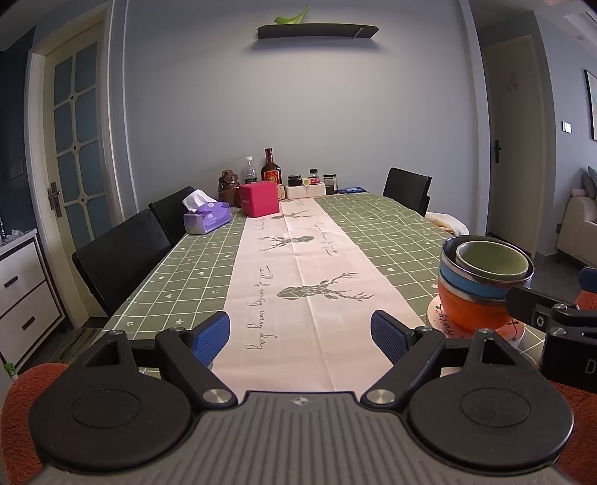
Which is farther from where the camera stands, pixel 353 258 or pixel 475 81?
pixel 475 81

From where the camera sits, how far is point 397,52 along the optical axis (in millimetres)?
1203

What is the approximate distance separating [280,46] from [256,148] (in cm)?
57.9

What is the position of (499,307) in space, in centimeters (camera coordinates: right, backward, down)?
(22.6, -25.1, 6.6)

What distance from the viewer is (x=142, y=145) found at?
1266 mm

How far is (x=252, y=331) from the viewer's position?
393 millimetres

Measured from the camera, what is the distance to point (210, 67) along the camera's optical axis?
1165 millimetres

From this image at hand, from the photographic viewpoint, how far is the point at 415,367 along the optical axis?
0.072 meters

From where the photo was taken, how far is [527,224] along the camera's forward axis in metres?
2.066

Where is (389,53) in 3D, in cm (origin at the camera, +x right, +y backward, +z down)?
(50.0, -120.5, -108.8)

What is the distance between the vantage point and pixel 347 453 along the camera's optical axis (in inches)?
1.69

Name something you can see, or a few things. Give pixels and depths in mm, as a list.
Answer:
- tissue box (207, 218): 898 mm
- red box (259, 200): 1038 mm
- green checked cloth (179, 269): 631 mm
- pink deer runner (302, 269): 585 mm
- plate (440, 321): 332 mm

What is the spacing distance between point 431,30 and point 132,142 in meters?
1.876

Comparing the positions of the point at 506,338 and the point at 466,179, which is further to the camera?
the point at 466,179

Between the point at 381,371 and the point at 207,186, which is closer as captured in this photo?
the point at 381,371

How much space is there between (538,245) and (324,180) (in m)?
2.237

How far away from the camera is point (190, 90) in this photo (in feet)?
3.930

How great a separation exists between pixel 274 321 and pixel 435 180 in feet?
4.782
